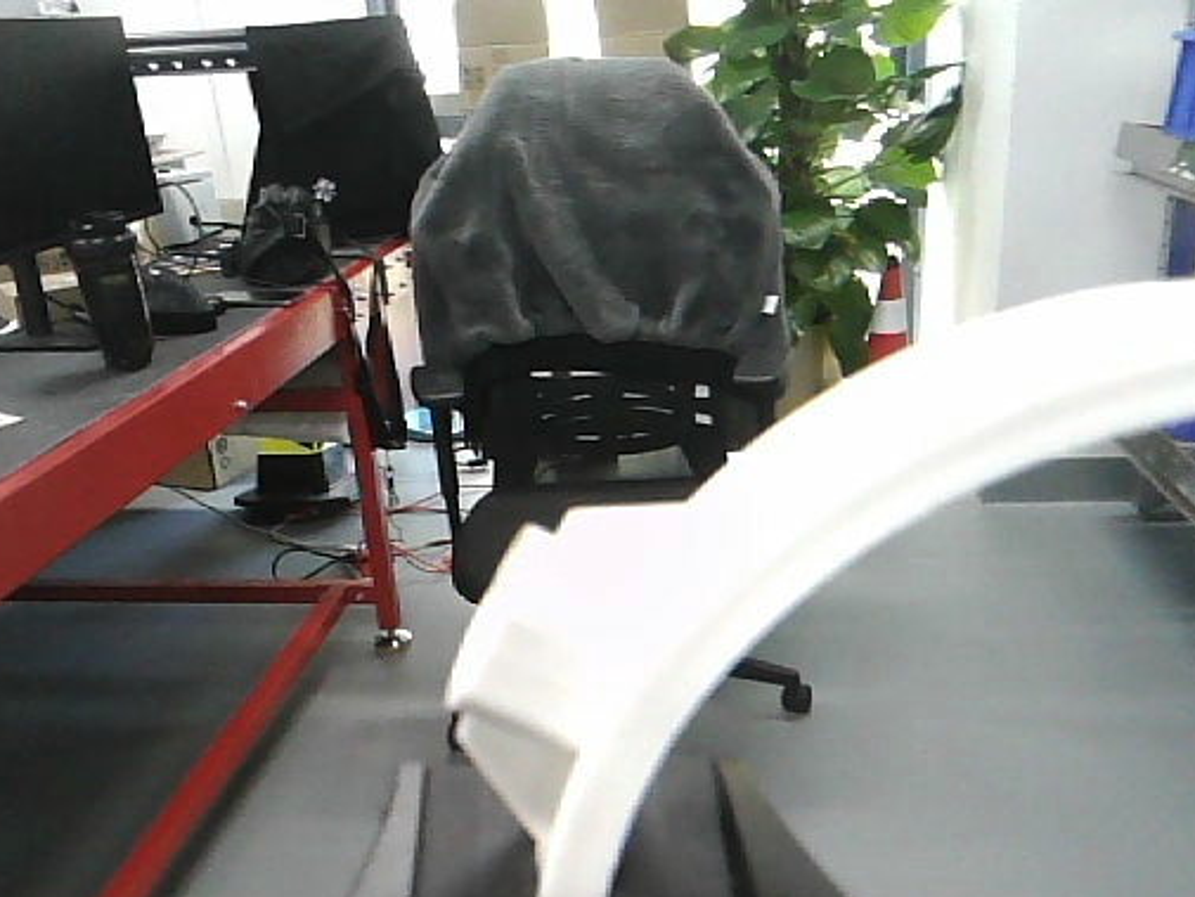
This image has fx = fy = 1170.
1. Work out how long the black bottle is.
0.20 meters
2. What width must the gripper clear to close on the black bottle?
0.07 meters
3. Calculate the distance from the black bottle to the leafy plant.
1.72 meters
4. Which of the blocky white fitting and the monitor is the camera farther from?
the monitor
